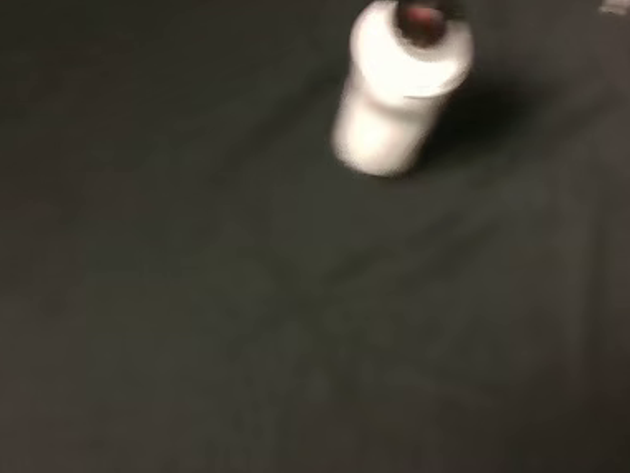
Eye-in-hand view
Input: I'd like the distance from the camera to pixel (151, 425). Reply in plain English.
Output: It's roughly 0.471 m from the lens.
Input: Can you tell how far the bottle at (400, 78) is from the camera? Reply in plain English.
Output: 0.393 m or so.
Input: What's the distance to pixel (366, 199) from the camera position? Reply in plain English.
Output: Looks like 0.499 m.
